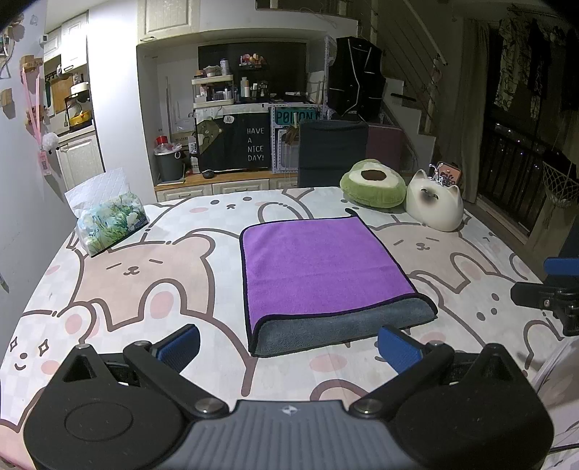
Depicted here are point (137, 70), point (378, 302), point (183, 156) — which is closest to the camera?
point (378, 302)

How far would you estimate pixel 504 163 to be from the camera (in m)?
2.112

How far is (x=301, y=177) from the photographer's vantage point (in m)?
1.383

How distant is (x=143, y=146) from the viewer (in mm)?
1802

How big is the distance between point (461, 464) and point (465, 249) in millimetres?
662

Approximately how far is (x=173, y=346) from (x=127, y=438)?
64mm

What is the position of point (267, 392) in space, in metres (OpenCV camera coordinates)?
(-0.026, 0.159, 0.310)

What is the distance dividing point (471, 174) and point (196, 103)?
292.5 cm

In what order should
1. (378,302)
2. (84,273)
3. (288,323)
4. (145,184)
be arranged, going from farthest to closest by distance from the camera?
1. (145,184)
2. (84,273)
3. (378,302)
4. (288,323)

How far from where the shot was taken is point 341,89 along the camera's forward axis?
5.783ft

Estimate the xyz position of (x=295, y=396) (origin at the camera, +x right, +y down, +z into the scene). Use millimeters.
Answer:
(8, 163, 306)

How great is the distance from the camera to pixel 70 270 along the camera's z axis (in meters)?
0.470

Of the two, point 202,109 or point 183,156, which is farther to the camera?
point 183,156

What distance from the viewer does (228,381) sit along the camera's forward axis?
31.9cm

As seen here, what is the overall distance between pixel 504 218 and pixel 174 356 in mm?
3178

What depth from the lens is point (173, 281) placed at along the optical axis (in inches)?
18.04

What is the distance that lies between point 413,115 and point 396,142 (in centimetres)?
43.4

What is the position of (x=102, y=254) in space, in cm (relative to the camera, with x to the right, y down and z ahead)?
(-42.8, -2.2, 51.7)

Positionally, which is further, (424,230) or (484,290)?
(424,230)

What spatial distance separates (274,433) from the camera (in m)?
0.050

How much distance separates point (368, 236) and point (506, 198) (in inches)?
111.74

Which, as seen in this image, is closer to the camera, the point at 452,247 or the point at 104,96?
the point at 452,247

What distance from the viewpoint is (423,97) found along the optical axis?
1909mm
